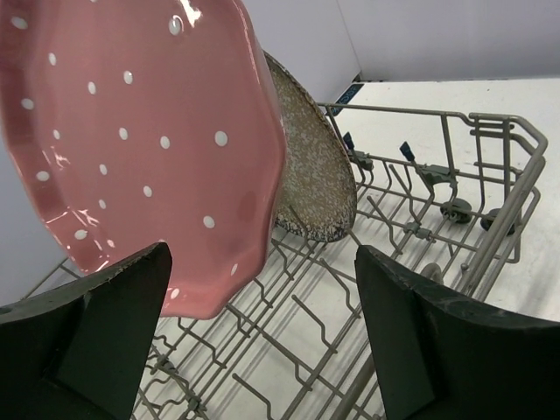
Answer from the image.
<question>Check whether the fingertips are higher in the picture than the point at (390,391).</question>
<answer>Yes.</answer>
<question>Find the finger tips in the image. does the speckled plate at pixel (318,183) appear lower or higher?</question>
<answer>The speckled plate at pixel (318,183) is higher in the image.</answer>
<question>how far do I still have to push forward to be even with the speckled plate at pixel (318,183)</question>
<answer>18.0 centimeters in the pointing direction.</answer>
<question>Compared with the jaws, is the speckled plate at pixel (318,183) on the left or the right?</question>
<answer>Right!</answer>
